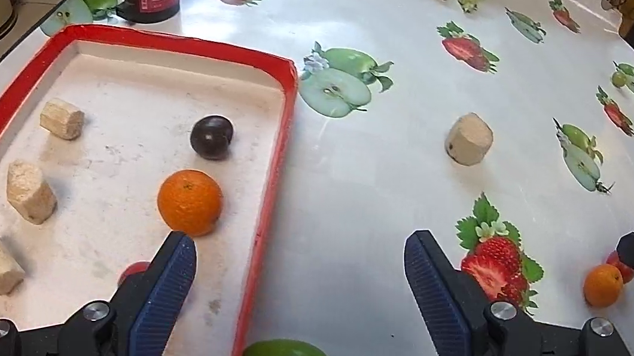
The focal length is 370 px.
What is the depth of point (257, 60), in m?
0.271
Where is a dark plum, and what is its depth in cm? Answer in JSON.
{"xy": [212, 137], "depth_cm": 22.2}
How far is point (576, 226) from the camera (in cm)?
24.7
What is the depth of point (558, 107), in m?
0.349
